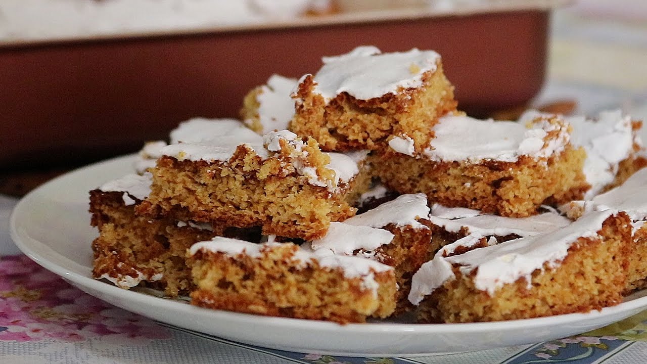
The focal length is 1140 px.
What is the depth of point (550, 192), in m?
0.346
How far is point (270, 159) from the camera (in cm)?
31.4
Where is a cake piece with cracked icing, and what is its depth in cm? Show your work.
Position in the image: (256, 183)
Endpoints: (152, 177), (366, 187)
Span in pixels = √((366 - 152)² + (187 - 177)²) = 214 px
Real span ≈ 6.0 cm
Depth = focal length × real span / span in pixels = 1140 × 6.0 / 214 = 32.0 cm
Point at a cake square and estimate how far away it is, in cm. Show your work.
Position in the image: (489, 165)
Endpoints: (374, 168), (582, 163)
Span in pixels = √((582 - 374)² + (168 - 163)²) = 208 px
Real span ≈ 6.2 cm
Depth = focal length × real span / span in pixels = 1140 × 6.2 / 208 = 34.0 cm
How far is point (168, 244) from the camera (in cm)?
33.8
